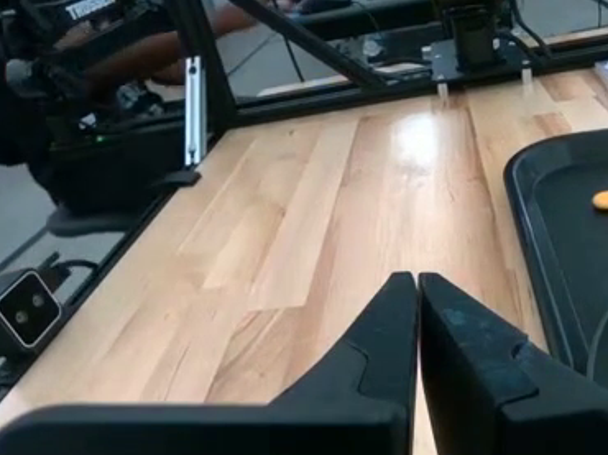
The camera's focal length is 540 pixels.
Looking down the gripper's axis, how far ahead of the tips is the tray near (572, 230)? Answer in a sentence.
Looking down the gripper's axis, the fingertips are behind the tray near (572, 230) by 25.3 centimetres.

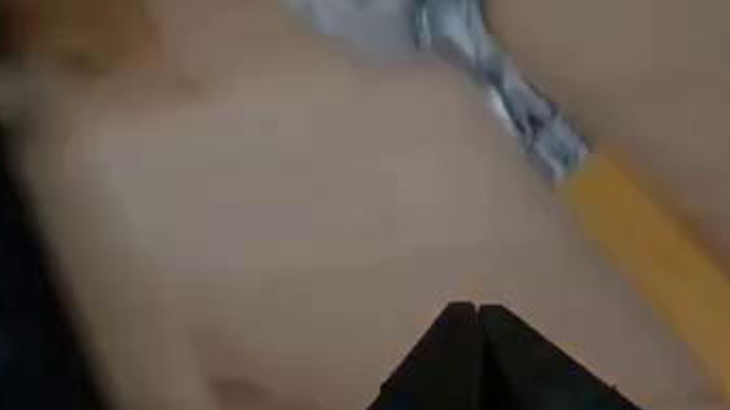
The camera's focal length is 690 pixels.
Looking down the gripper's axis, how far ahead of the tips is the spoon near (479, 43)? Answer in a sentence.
Looking down the gripper's axis, the fingertips are behind the spoon near (479, 43) by 4.9 centimetres.

